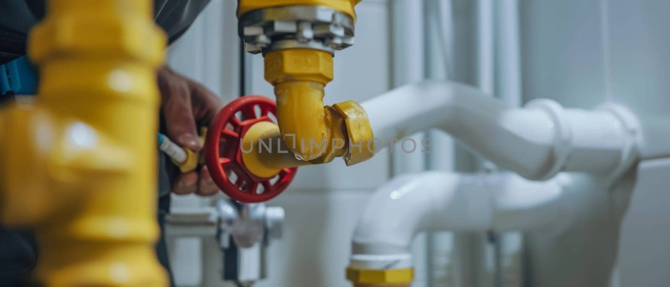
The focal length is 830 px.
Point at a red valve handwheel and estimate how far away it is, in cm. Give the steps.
Position in the image: (233, 153)
Edges: (233, 101), (250, 201)
Apparent size = sqrt((250 - 233)^2 + (201 - 101)^2) = 101 px
True size: about 8.1 cm
Depth = focal length * true size / apparent size = 830 * 8.1 / 101 = 66.6 cm
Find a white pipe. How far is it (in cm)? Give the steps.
Position in the image: (508, 129)
Edges: (364, 105), (635, 153)
Apparent size = sqrt((635 - 364)^2 + (153 - 105)^2) = 275 px
True size: about 26.7 cm
Depth = focal length * true size / apparent size = 830 * 26.7 / 275 = 80.6 cm
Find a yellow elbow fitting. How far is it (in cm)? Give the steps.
Position in the image: (311, 111)
Edges: (275, 51), (351, 164)
Apparent size = sqrt((351 - 275)^2 + (164 - 51)^2) = 136 px
True size: about 9.4 cm
Depth = focal length * true size / apparent size = 830 * 9.4 / 136 = 57.4 cm
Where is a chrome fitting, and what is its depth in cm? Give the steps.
Position in the image: (295, 29)
Edges: (238, 29), (353, 28)
Apparent size = sqrt((353 - 238)^2 + (29 - 28)^2) = 115 px
True size: about 7.6 cm
Depth = focal length * true size / apparent size = 830 * 7.6 / 115 = 54.9 cm
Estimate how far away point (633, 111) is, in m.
0.815
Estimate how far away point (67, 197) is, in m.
0.388
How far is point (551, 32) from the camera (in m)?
0.942
